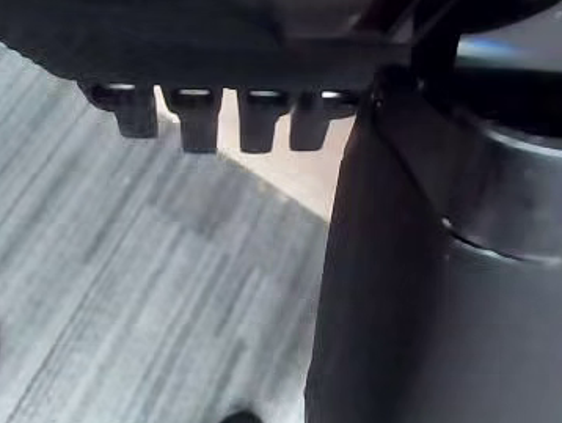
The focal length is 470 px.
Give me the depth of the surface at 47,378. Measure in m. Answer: 0.51 m.
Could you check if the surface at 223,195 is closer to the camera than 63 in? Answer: Yes.
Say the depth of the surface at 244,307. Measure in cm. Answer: 62 cm.
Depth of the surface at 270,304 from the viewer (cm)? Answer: 63 cm.
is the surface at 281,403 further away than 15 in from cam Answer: Yes.
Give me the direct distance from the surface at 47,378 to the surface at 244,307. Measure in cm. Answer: 24 cm.
